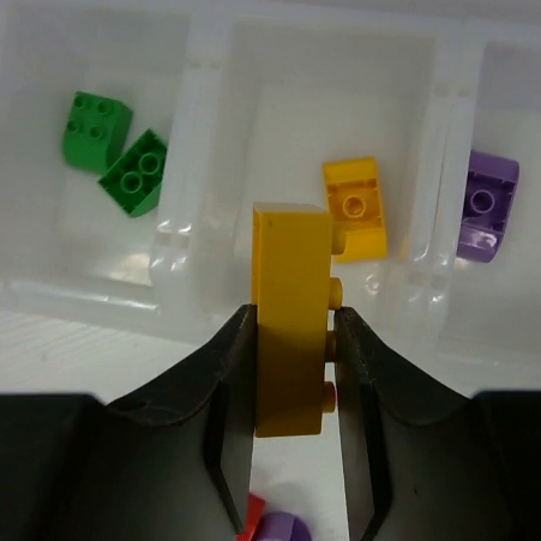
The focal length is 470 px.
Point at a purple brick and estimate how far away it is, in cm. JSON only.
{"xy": [494, 175], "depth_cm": 26.6}
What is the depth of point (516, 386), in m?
0.249
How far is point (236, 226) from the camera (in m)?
0.300
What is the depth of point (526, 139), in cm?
28.8
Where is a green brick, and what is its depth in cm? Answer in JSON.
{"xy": [97, 127], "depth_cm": 29.3}
